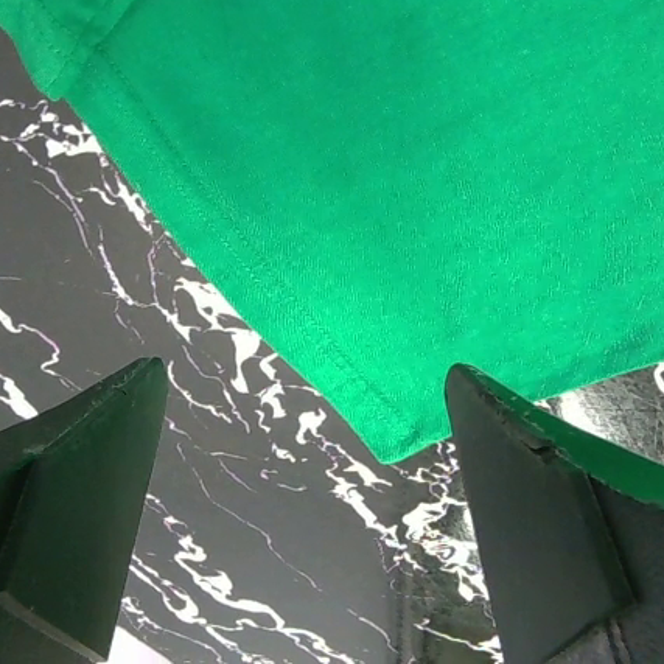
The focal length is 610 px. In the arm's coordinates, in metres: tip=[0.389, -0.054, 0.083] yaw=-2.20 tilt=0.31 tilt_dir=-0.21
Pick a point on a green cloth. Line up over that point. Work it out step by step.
Green cloth: at (506, 146)
Going straight down, the gripper lands at: (334, 241)
Offset right in the picture ~ 0.050 m
Offset up in the picture ~ 0.037 m
Picture right, in the arm's axes = (cos(yaw), sin(yaw)) = (cos(-2.20), sin(-2.20)) = (-0.589, -0.808)
Picture up, in the arm's axes = (-sin(yaw), cos(yaw)) = (0.808, -0.589)
Move = offset right * picture right + offset up * picture up = 0.050 * (-0.589, -0.808) + 0.037 * (0.808, -0.589) = (0.000, -0.062) m
New position = tip + move = (0.389, -0.054) + (0.000, -0.062) = (0.389, -0.116) m
Distance to move = sqrt(0.000**2 + (-0.062)**2) = 0.062 m
Lined up before moving (within 0.02 m)? 0.062 >= 0.02, so no
